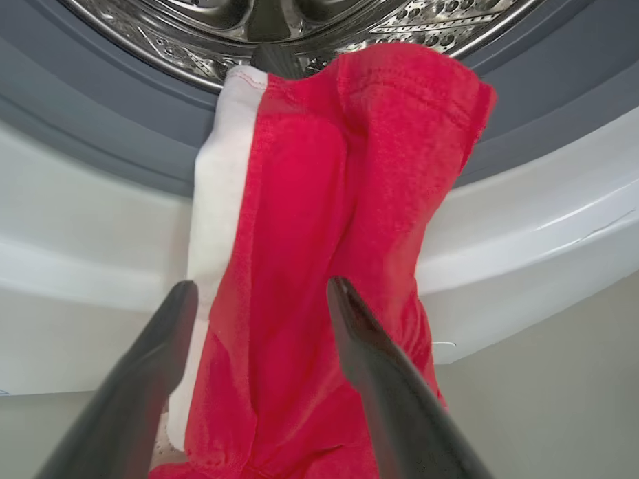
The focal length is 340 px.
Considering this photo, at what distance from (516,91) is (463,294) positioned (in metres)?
0.145

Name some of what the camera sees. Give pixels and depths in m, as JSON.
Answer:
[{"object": "clothes", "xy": [300, 216], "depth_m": 0.137}]

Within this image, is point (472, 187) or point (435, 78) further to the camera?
point (472, 187)

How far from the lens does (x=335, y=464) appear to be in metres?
0.202

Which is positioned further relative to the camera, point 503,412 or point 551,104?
point 503,412

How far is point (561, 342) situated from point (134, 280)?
0.601 m

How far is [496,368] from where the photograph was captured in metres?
0.483

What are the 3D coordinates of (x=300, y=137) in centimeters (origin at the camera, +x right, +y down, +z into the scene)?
(-0.7, -3.8, 12.7)

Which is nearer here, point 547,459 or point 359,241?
point 359,241

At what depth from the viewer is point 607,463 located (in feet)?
1.486

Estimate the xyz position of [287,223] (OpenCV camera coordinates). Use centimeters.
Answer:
(-1.3, -0.7, 13.7)

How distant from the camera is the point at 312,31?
391mm

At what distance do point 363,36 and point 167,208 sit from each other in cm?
34.3

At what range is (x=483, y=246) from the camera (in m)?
0.214

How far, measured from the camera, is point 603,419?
0.488 meters

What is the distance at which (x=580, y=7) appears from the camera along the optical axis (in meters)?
0.145

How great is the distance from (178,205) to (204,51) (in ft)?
0.950

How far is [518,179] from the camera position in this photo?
186 mm
